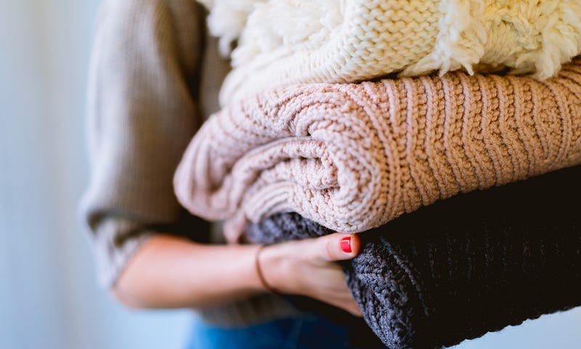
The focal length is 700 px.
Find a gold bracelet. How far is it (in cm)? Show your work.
Pixel: (260, 271)
Opposite edges: (256, 250), (269, 291)
Size in pixels = sqrt((269 - 256)^2 + (291 - 250)^2) = 43 px
Physical size: about 5.6 cm
Distance from the camera = focal length * physical size / size in pixels = 700 * 5.6 / 43 = 91.2 cm
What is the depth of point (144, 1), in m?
0.931
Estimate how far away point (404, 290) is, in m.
0.654
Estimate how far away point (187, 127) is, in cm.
97.8
